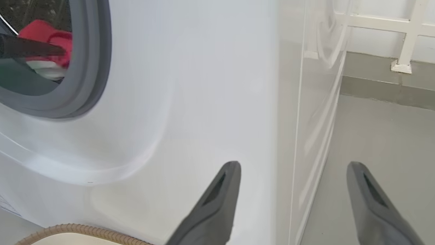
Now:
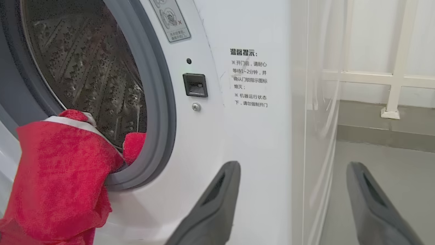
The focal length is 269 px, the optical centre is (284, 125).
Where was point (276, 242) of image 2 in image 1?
[256, 196]
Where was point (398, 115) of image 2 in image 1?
[410, 69]
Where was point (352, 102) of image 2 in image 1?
[359, 54]
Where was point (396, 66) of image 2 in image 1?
[414, 11]
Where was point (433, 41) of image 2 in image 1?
out of view
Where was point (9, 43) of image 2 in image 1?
out of view
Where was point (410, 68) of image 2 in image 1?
[429, 16]
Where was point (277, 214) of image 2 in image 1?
[258, 157]
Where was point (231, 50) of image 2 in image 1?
out of view
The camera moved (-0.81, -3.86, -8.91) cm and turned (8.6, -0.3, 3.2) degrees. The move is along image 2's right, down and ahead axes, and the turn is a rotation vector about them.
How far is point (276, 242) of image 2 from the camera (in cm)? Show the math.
Match in image 1: (256, 196)
Lens distortion: small
Without the rotation = (256, 196) rotated by (-8.6, 0.3, -3.2) degrees = (261, 243)
Shift in x = 261 - 276 = -15 px
Pixels from centre = 261 - 284 = -23 px
Depth = (focal length * move right - pixels from centre * move ahead) / shift = (269 * (-0.81) - (-23) * (-8.91)) / (-15) = (-217.89 - 204.93) / (-15) = -422.82 / (-15) = 28.2 cm
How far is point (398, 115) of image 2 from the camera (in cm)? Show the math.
Match in image 1: (410, 69)
Lens distortion: small
Without the rotation = (410, 69) rotated by (-8.6, 0.3, -3.2) degrees = (407, 103)
Shift in y = 103 - 115 = -12 px
Pixels from centre = 103 - 125 = -22 px
Depth = (focal length * move down - pixels from centre * move ahead) / shift = (269 * (-3.86) - (-22) * (-8.91)) / (-12) = (-1038.34 - 196.02) / (-12) = -1234.36 / (-12) = 102.9 cm
